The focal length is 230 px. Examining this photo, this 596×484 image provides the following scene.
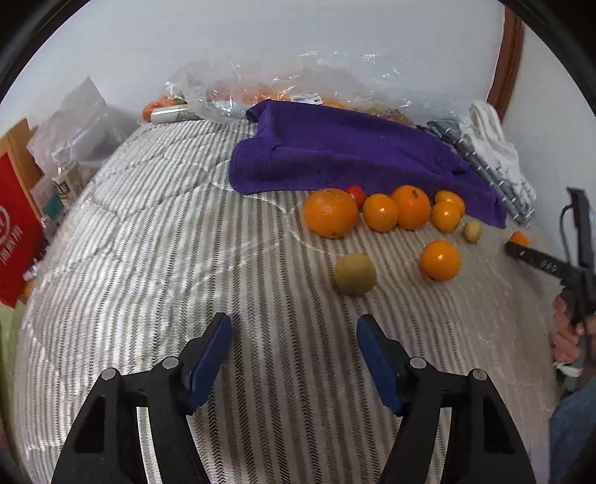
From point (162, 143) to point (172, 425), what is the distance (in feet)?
1.098

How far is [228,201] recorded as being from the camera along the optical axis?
187 millimetres

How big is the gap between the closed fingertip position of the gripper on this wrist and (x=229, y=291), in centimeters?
4.2

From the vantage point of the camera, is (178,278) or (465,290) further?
(465,290)

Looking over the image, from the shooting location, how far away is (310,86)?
355 millimetres

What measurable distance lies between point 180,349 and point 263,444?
6.6 cm

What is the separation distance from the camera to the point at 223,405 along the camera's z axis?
9.1 centimetres

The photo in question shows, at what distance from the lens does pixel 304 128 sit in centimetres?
30.3

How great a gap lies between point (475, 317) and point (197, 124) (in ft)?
1.433

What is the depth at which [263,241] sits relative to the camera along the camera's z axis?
164 millimetres

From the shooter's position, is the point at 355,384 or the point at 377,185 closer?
the point at 355,384

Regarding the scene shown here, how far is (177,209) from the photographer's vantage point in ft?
0.569

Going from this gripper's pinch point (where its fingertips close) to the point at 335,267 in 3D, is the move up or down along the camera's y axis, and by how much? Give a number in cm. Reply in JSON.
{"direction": "up", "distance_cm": 2.9}

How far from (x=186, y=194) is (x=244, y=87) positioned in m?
0.265

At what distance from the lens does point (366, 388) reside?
4.15 inches

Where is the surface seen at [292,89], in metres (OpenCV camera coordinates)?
(-0.003, -0.319, 0.349)

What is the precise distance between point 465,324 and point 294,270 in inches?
5.58

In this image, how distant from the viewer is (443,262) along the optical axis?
14.6cm

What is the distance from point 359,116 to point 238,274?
347 mm

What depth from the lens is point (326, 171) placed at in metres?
0.197

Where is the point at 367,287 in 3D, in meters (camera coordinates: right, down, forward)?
(0.044, 0.018, 0.135)

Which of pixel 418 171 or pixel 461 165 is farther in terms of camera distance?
pixel 461 165

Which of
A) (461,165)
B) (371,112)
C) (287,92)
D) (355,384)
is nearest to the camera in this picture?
(355,384)

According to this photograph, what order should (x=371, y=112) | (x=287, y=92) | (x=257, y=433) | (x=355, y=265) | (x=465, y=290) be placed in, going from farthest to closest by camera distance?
(x=371, y=112) > (x=287, y=92) > (x=465, y=290) > (x=355, y=265) > (x=257, y=433)

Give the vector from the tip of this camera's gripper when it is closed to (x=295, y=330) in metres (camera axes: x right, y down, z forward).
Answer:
(0.001, 0.006, -0.007)

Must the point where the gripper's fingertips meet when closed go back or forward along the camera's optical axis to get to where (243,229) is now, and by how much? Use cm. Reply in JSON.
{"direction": "forward", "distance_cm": 3.8}

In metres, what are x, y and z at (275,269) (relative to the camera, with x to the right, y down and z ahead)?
(-0.013, 0.008, 0.149)
